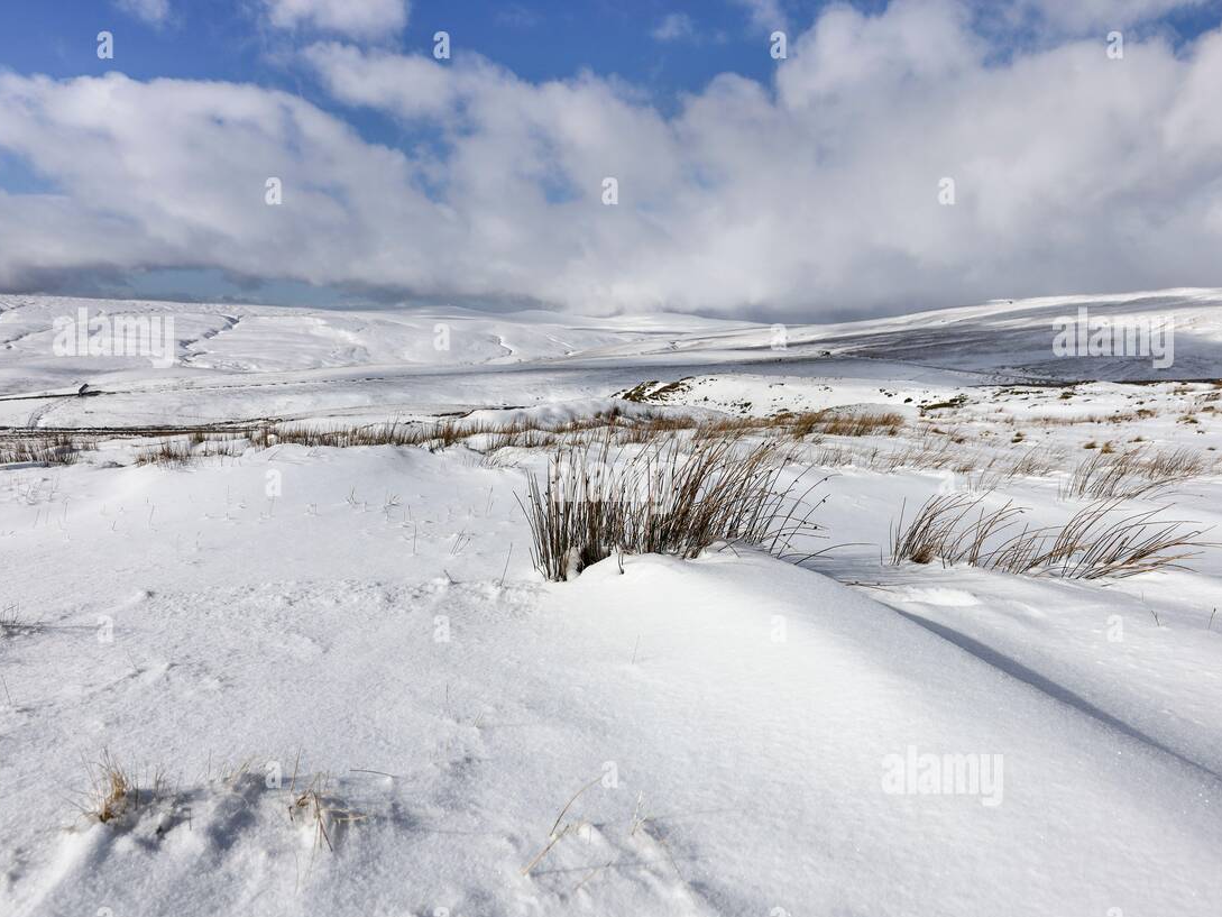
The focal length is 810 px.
<question>Find the depth of the clump of rushes located at (661, 504). Round it. Spell it out.</question>
<answer>Two hundred thirty-two centimetres.</answer>
<question>Does the surface at (718, 489) or the surface at (267, 849) sit farther from the camera?</question>
<answer>The surface at (718, 489).</answer>
<question>Range to the surface at (798, 897)? Round it. Spell it out.</question>
<answer>One hundred six centimetres.</answer>
<question>Estimate depth: the surface at (640, 906). Round it. Spell it out.</question>
<answer>One hundred five centimetres.</answer>
